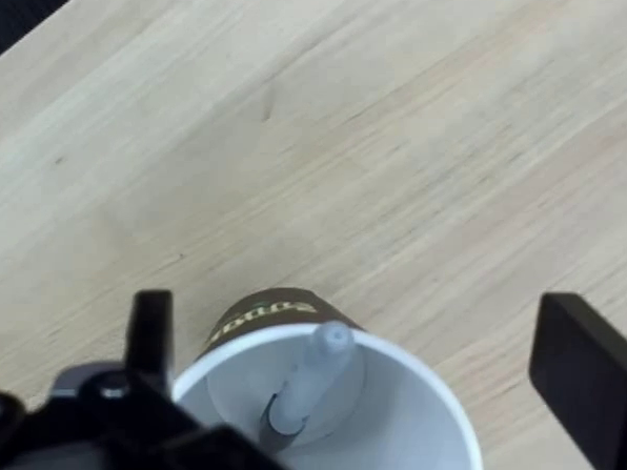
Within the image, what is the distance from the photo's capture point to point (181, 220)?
0.291 metres

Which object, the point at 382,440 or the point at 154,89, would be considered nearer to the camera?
the point at 382,440

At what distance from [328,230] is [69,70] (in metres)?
0.114

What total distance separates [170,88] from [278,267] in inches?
3.11

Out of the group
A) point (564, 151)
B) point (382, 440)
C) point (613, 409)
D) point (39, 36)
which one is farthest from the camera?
point (564, 151)

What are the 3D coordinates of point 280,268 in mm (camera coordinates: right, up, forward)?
(-13, -13, 298)

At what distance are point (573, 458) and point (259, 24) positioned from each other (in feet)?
0.688

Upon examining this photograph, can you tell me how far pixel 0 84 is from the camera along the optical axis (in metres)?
0.278

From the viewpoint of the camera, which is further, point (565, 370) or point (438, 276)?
point (438, 276)

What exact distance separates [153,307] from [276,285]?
0.508ft

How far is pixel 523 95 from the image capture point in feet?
0.977

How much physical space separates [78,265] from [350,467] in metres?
0.126

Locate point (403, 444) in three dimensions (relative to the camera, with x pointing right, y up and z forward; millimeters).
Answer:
(27, -64, 240)

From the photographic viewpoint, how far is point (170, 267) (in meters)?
0.293

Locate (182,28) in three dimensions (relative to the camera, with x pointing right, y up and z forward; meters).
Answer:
(-0.049, 0.076, 0.282)

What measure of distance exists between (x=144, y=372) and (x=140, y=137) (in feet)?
0.582

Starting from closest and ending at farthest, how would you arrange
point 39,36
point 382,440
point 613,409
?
point 613,409, point 382,440, point 39,36

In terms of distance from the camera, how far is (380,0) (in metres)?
0.288

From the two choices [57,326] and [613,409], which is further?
[57,326]

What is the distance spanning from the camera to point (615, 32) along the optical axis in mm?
298

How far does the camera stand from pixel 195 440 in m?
0.097

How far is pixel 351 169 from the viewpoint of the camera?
29.5 cm

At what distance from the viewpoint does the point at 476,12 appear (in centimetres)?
29.2
